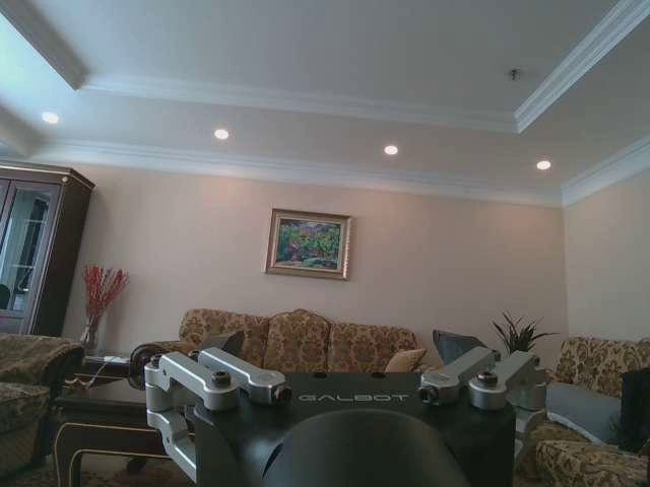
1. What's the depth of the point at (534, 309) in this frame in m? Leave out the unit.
3.83
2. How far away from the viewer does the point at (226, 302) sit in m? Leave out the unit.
3.73
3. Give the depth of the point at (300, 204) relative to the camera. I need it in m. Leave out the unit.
3.97
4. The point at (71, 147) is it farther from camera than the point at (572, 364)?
yes
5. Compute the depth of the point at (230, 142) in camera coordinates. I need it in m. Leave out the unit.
3.75
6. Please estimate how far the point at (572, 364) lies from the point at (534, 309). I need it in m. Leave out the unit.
1.43
